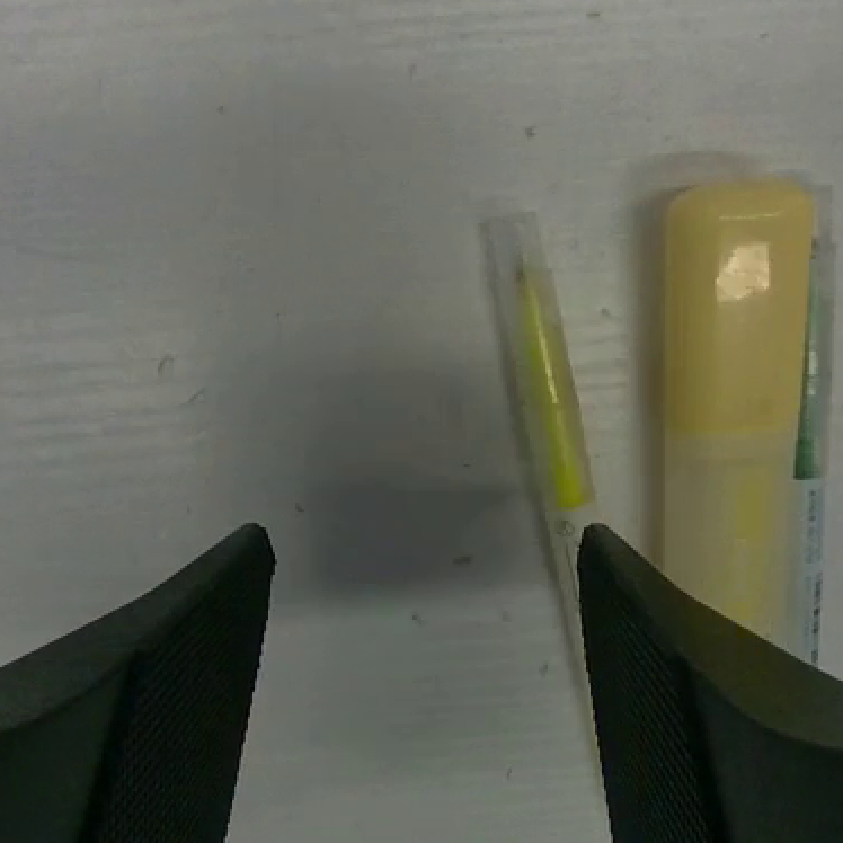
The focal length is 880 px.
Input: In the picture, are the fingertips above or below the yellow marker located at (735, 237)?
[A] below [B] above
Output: [A]
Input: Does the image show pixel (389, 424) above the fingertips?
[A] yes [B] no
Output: [A]
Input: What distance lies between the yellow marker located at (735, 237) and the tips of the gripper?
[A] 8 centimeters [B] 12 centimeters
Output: [A]
